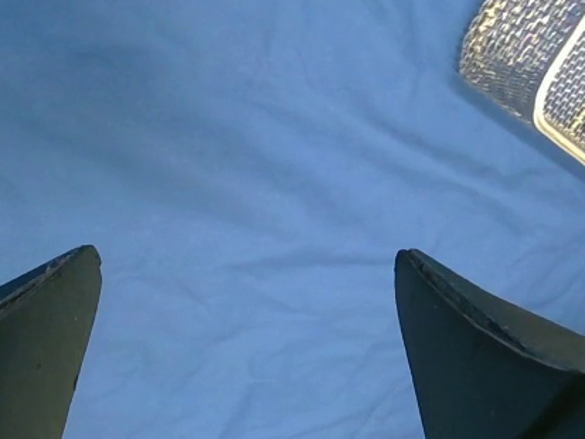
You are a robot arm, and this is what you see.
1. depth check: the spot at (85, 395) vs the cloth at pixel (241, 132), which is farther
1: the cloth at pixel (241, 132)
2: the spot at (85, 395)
2
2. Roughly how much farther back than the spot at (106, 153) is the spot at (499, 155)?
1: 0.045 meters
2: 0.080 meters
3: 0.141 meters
3
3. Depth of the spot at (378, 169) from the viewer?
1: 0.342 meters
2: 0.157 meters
1
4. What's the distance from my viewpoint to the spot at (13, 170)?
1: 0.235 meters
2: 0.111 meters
1
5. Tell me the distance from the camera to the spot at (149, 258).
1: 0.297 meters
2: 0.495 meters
1
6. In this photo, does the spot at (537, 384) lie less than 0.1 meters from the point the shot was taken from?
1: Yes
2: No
1
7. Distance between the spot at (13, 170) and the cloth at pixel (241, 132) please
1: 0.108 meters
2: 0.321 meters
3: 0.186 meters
1
